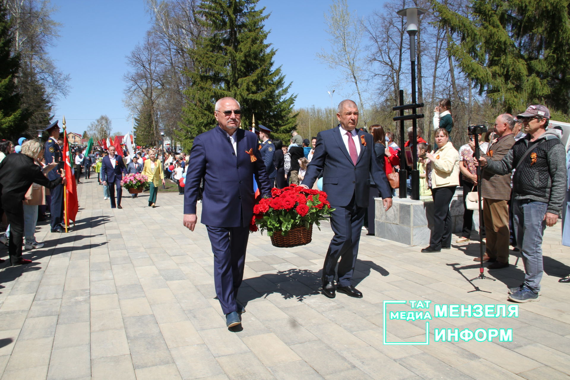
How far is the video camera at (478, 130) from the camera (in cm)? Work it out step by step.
Opposite edges: (467, 130), (487, 128)
Actual span ≈ 23.8 cm
Span in pixels = √((487 - 467)² + (130 - 128)²) = 20 px
Focal length ≈ 410 px
Depth = focal length × actual span / span in pixels = 410 × 23.8 / 20 = 487.9 cm
